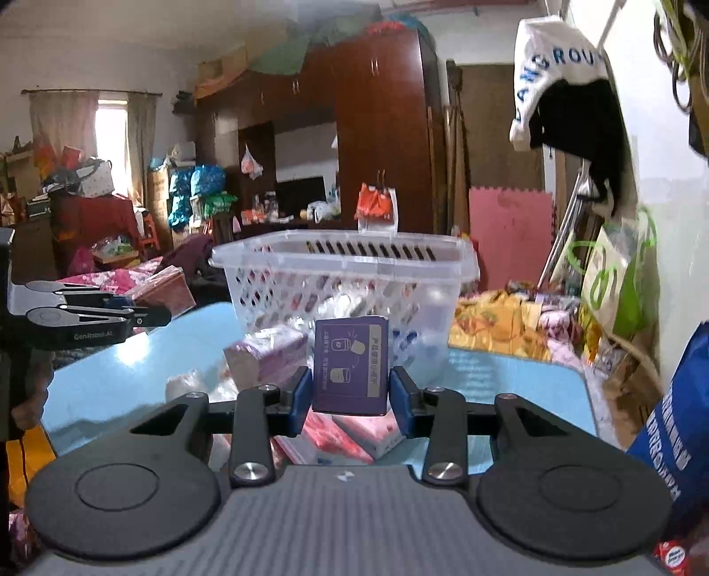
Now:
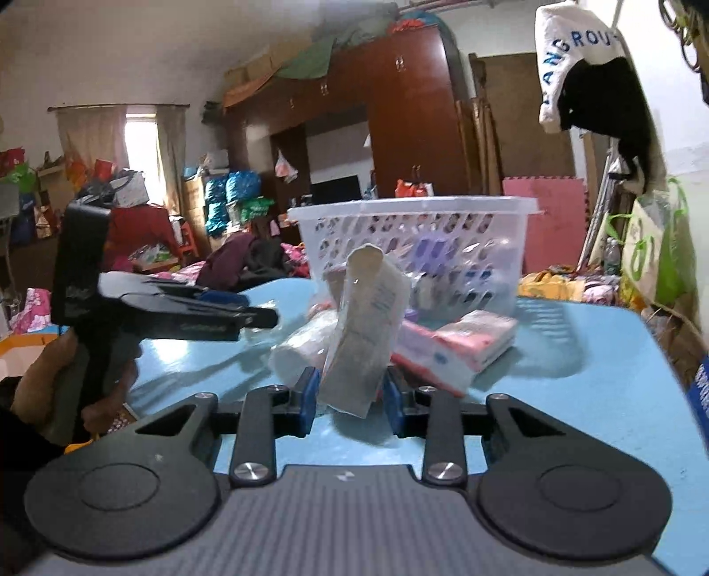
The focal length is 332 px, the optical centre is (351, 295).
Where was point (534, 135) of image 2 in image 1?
[505, 147]
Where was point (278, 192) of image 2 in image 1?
[243, 188]
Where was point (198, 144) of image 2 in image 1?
[167, 134]
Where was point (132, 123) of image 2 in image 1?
[103, 110]
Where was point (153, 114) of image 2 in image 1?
[125, 101]
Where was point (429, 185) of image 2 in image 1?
[392, 191]
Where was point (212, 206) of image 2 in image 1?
[175, 199]
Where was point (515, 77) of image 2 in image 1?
[492, 87]
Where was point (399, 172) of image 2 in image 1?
[364, 176]
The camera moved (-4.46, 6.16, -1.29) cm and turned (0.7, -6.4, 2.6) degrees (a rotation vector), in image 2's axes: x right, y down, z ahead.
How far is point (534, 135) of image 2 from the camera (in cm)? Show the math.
Same point in image 1: (505, 147)
Lens distortion: too large to triangulate
Depth ~ 224.7 cm
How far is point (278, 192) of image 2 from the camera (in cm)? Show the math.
Same point in image 1: (243, 188)
Lens distortion: too large to triangulate
Depth ~ 328.2 cm
